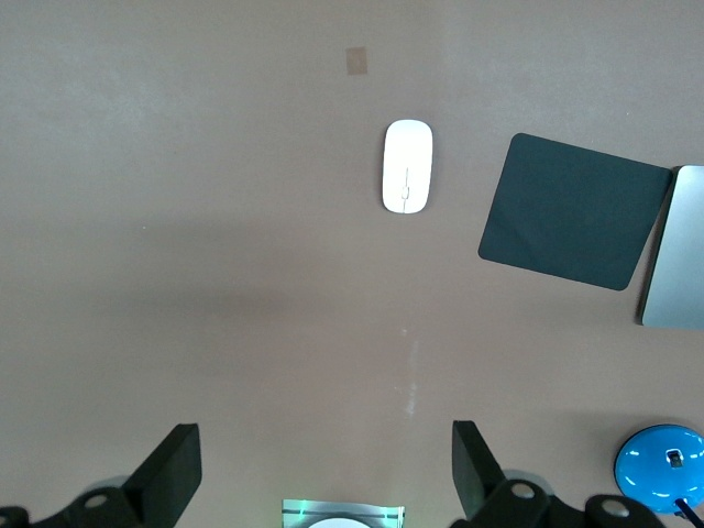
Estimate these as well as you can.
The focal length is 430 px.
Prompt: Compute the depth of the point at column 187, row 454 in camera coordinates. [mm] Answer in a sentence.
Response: The point at column 187, row 454 has a depth from the camera of 139 millimeters.

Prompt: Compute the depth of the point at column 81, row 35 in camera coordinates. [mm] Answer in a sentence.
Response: The depth at the point at column 81, row 35 is 507 millimeters.

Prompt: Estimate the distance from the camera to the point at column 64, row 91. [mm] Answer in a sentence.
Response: The point at column 64, row 91 sits 524 millimeters from the camera.

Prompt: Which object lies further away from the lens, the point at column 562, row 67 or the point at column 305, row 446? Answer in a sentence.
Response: Of the point at column 562, row 67 and the point at column 305, row 446, the more remote from the camera is the point at column 305, row 446.

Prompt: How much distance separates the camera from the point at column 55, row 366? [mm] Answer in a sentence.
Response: The camera sees the point at column 55, row 366 at a depth of 625 millimeters.

